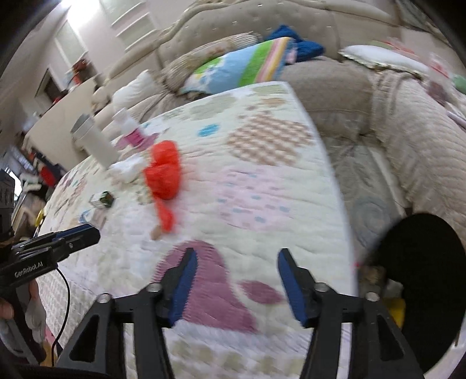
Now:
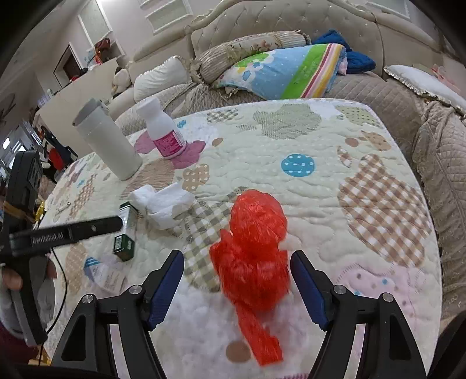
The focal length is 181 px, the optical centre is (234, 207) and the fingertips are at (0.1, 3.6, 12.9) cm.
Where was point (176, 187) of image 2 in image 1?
[136, 156]
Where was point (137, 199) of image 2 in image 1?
[114, 168]
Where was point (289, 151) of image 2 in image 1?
[207, 124]
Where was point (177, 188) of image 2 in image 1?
[136, 157]
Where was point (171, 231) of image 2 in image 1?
[133, 183]
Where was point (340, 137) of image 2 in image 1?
[243, 107]
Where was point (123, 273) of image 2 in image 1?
[104, 214]
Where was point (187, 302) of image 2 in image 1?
[136, 213]
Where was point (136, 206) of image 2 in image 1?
[113, 173]
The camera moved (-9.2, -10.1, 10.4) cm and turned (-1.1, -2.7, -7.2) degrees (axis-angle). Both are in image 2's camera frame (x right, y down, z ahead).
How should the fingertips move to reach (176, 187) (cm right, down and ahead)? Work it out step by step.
In image 1: (136, 156)
Lens distortion: too large to triangulate
Depth ≈ 19.3 cm
Right of the camera ≈ -6.5 cm
Down from the camera ≈ -2.2 cm
Offset = (right, down, depth) − fingertips = (-6.5, -2.2, 19.3) − (0.1, 3.6, 12.9) = (-6.6, -5.8, 6.4) cm
Between the fingers? no
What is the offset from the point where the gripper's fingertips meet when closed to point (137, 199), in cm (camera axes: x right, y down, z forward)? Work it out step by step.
In image 1: (114, 168)
Lens distortion: too large to triangulate
Depth ≈ 19.2 cm
Right of the camera ≈ -11.6 cm
Down from the camera ≈ -0.9 cm
Offset = (right, down, depth) − fingertips = (-11.6, -0.9, 19.2) − (0.1, 3.6, 12.9) = (-11.7, -4.5, 6.3) cm
Between the fingers? no
